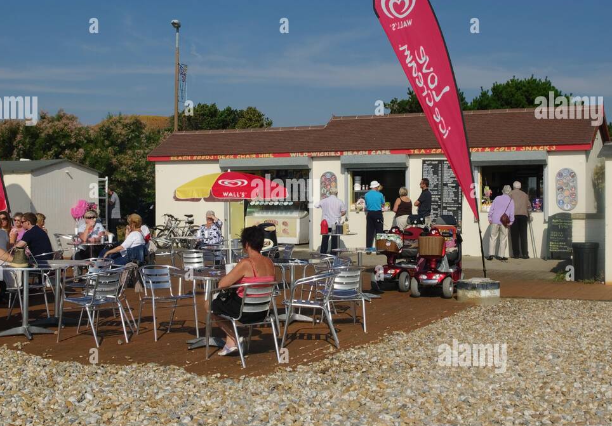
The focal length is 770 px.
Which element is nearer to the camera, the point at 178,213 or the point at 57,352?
the point at 57,352

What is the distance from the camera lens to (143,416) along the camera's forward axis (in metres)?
5.15

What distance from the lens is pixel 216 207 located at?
21.4 meters

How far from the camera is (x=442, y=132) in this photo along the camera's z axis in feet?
33.7

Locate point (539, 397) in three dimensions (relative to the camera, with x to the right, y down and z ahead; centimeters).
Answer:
(172, 136, 571)

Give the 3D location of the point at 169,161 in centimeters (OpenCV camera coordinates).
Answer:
(-390, -147, 2197)

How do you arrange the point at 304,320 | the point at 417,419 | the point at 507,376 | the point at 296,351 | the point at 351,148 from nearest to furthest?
1. the point at 417,419
2. the point at 507,376
3. the point at 296,351
4. the point at 304,320
5. the point at 351,148

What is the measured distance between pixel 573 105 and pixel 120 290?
14.6 meters

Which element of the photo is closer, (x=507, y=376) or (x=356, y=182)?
(x=507, y=376)

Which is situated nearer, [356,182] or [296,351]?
[296,351]

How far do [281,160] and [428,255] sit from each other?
983 cm

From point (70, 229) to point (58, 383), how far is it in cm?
1320

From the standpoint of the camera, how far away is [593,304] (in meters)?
10.5

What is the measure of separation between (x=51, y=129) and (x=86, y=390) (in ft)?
77.4

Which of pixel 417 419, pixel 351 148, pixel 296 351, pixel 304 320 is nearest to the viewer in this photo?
pixel 417 419

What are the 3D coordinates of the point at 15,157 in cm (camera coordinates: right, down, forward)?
(-1038, -200, 2725)

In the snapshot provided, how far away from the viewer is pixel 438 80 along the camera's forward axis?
10023 mm

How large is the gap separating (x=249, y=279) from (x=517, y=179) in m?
14.1

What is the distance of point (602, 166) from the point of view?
1830 cm

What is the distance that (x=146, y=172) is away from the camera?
2916 centimetres

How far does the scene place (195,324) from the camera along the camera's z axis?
8.40 meters

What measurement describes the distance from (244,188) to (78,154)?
53.8 feet

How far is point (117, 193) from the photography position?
28299 millimetres
